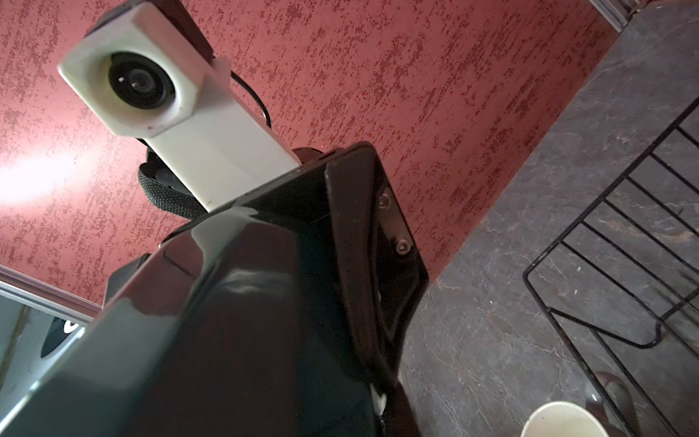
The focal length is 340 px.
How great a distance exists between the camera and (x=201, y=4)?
554 mm

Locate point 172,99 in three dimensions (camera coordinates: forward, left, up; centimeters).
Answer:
(12.7, 6.5, 4.1)

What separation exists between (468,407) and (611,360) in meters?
0.206

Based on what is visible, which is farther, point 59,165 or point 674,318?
point 59,165

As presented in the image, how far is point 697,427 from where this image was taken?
0.266 meters

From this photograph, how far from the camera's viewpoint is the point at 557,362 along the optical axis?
1.293 feet

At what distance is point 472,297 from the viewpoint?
57.4 centimetres

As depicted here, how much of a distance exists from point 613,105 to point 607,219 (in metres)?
0.189

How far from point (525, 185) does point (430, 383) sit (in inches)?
14.17

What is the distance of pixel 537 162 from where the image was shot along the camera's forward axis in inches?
22.91

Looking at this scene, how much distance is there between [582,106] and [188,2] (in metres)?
0.668

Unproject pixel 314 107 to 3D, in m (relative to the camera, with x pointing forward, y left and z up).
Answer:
(0.622, 0.062, 0.192)

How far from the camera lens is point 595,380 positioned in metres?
0.243

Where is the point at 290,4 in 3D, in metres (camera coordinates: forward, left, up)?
(0.560, 0.097, 0.333)

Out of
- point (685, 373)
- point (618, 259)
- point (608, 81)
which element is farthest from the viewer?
point (608, 81)

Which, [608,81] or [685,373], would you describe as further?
[608,81]

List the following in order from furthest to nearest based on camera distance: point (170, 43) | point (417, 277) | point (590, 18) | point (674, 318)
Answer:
point (590, 18) → point (674, 318) → point (417, 277) → point (170, 43)

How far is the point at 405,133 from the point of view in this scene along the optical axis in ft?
2.128

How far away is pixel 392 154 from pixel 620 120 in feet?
1.195

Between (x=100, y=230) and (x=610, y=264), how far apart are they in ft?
2.804

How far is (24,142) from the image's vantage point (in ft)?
2.038

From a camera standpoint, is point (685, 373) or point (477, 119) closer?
point (685, 373)

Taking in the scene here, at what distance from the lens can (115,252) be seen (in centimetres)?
70.9
